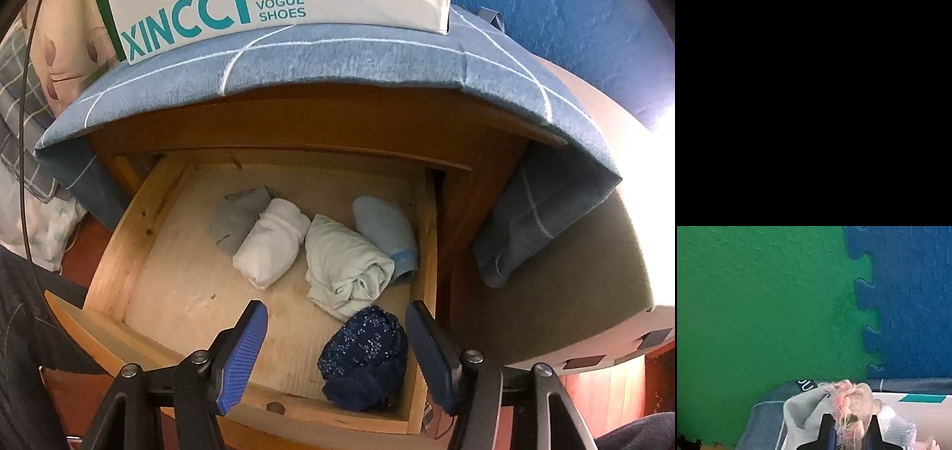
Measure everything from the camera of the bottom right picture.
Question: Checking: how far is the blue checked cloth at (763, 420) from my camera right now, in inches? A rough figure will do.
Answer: Roughly 14 in

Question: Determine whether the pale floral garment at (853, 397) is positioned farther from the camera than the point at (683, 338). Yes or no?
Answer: No

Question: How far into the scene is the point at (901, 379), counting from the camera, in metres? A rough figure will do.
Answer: Roughly 0.39 m

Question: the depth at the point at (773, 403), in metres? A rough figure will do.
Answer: Roughly 0.39 m

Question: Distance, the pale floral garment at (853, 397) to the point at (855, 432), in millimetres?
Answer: Roughly 17 mm

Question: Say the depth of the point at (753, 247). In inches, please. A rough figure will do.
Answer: Roughly 13 in

